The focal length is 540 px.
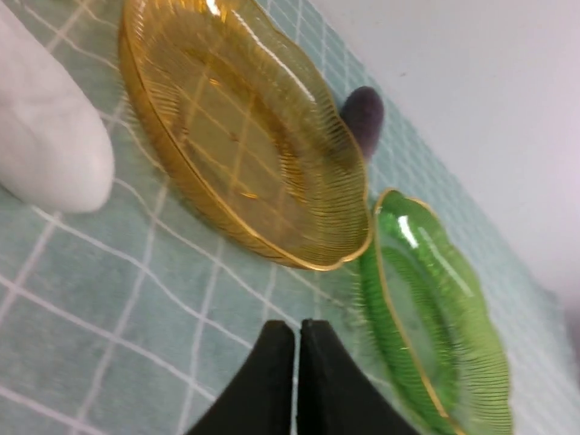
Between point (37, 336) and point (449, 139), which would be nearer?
point (37, 336)

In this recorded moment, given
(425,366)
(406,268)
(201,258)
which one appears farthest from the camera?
(406,268)

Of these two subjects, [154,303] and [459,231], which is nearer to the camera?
[154,303]

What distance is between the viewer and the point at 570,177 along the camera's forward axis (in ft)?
3.014

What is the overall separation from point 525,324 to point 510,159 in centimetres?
27.4

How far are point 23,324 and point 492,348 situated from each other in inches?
19.33

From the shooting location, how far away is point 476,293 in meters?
0.603

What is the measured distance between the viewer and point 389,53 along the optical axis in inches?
31.05

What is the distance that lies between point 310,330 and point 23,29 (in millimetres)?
186

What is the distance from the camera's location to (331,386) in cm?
8.6

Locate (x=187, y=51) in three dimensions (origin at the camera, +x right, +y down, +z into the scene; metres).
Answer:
(-0.075, -0.121, 0.402)

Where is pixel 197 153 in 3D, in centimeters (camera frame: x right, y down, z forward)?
(-6.0, -4.2, 35.8)

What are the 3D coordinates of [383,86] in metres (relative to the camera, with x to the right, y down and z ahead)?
(0.140, -0.197, 0.823)

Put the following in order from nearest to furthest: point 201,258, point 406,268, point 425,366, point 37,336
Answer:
point 37,336
point 201,258
point 425,366
point 406,268

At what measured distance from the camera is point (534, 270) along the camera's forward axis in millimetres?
1101

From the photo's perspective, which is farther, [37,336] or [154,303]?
[154,303]

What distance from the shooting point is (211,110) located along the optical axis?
0.394m

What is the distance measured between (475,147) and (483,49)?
0.173 meters

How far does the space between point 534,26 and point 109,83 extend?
0.635 m

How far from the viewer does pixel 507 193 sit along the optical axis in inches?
37.73

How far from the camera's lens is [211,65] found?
1.377 ft

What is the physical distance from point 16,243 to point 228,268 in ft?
0.424

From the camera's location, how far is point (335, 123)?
1.585 ft
